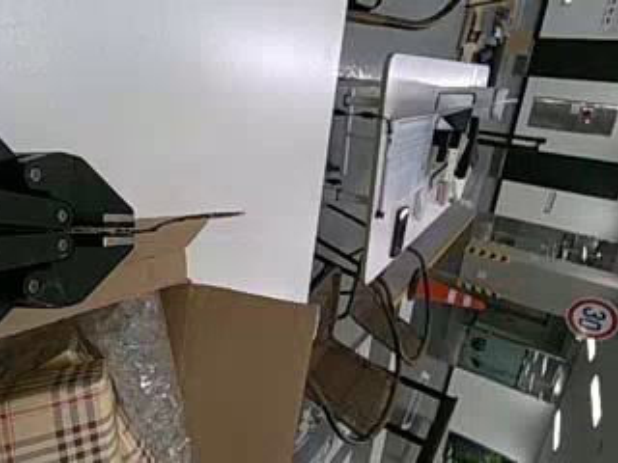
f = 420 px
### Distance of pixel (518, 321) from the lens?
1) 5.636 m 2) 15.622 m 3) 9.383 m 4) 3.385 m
3) 9.383 m

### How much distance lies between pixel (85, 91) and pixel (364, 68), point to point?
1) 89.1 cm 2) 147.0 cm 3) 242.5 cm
3) 242.5 cm

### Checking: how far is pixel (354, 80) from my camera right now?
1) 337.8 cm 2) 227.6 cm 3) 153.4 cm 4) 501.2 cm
2) 227.6 cm

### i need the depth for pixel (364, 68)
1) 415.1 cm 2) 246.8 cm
2) 246.8 cm

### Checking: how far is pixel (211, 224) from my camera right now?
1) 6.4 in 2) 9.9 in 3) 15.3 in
3) 15.3 in

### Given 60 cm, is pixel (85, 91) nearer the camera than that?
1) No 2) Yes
2) Yes

